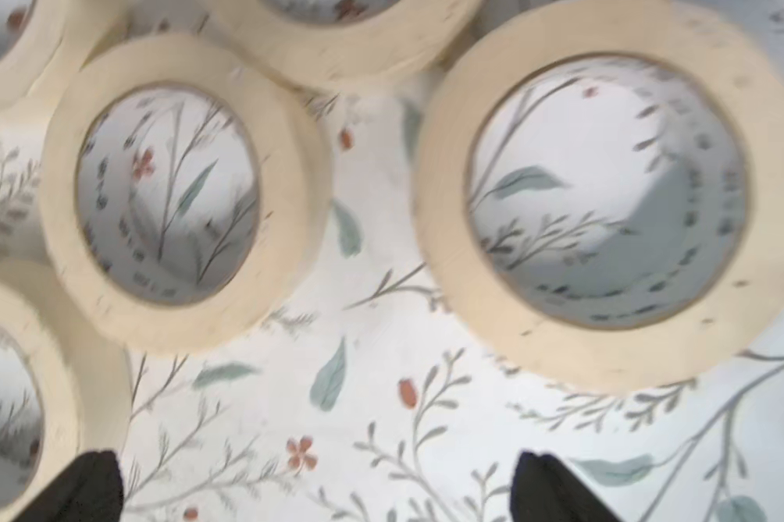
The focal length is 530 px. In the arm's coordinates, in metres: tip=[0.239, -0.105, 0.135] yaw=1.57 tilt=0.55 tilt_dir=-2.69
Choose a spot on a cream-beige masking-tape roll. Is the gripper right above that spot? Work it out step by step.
Cream-beige masking-tape roll: pixel (621, 169)
Where the gripper would land: (403, 324)
Gap right in the picture ≈ 0.081 m
Gap up in the picture ≈ 0.059 m
Picture right, in the arm's axes = (cos(yaw), sin(yaw)) = (cos(1.57), sin(1.57)) = (0.001, 1.000)
Picture up, in the arm's axes = (-sin(yaw), cos(yaw)) = (-1.000, 0.001)
Move = gap right × picture right + gap up × picture up = 0.081 × (0.001, 1.000) + 0.059 × (-1.000, 0.001) = (-0.059, 0.081) m
Target = tip + move = (0.239, -0.105) + (-0.059, 0.081) = (0.180, -0.024) m
Distance to move = √((-0.059)² + 0.081²) = 0.100 m
Lined up (within 0.02 m)? 0.100 ≥ 0.02, so no
